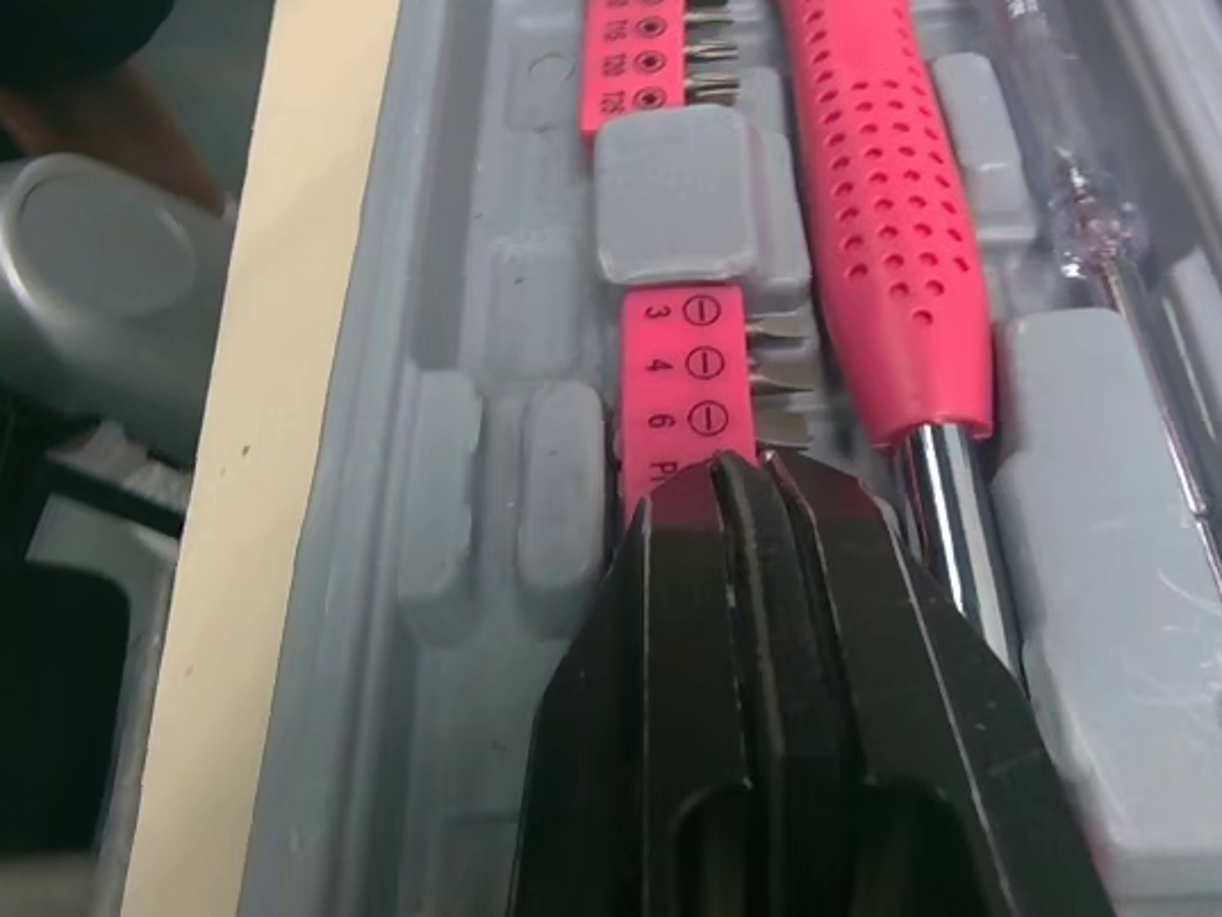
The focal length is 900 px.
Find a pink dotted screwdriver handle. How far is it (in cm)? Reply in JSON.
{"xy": [900, 271], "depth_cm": 11.6}
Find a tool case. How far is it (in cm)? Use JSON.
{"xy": [458, 533], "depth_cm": 10.8}
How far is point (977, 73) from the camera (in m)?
0.14
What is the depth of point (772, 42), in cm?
15.6
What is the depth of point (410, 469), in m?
0.11
